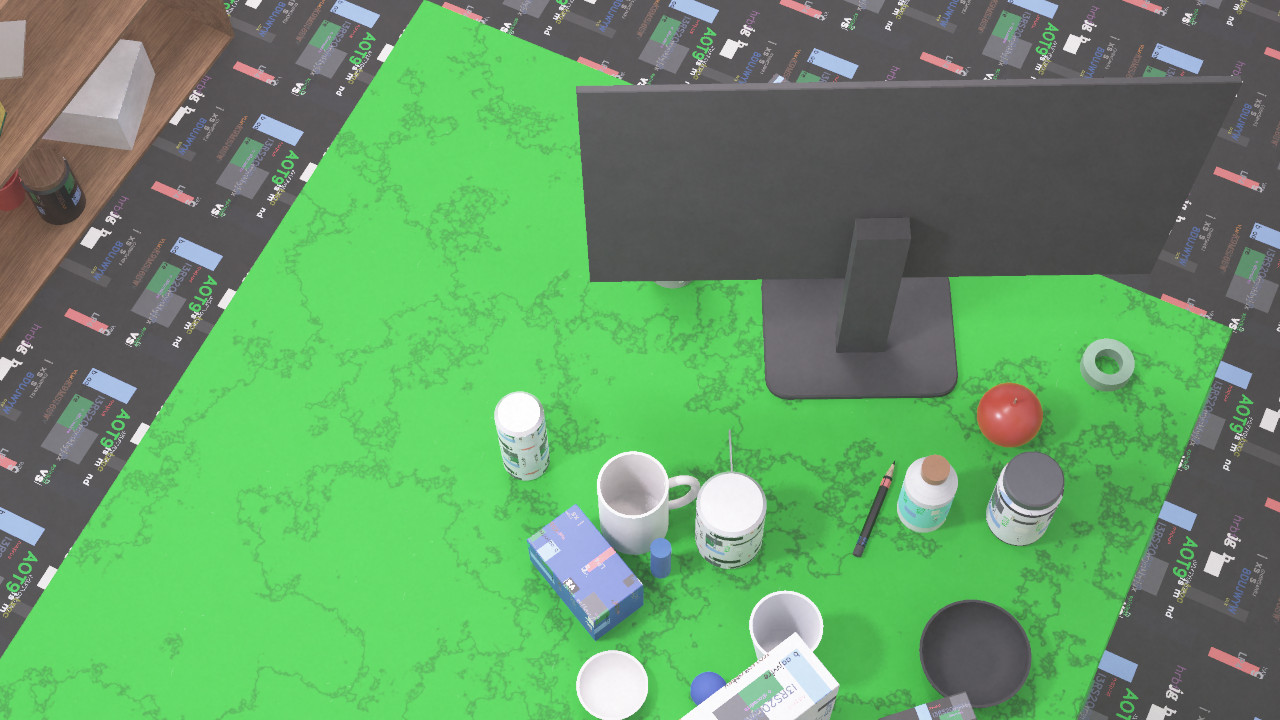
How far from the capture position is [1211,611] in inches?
116.36

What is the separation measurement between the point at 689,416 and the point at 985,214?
42.5 cm

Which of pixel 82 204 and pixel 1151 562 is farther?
pixel 82 204

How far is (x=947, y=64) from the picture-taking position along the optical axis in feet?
11.07

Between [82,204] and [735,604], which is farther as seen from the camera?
[82,204]

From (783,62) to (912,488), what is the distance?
56.35 inches

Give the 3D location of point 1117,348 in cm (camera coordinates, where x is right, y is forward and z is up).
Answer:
(54.5, 225.0, 1.3)

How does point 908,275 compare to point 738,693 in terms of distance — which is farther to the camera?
point 908,275

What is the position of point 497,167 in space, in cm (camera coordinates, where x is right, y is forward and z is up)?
(-17.2, 238.2, 23.3)

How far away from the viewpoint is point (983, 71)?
11.048 feet

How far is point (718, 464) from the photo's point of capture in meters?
2.21

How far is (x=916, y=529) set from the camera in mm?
2172

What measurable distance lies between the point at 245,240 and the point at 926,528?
149.5 centimetres

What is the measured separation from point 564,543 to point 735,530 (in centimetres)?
18.6

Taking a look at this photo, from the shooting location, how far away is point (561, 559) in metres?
2.10

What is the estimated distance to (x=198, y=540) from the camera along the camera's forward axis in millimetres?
2183

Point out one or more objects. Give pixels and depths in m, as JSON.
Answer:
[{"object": "cylinder", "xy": [660, 558], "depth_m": 2.099}, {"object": "bottle", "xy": [927, 493], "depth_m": 2.094}]

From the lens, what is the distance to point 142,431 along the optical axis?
3.10 m
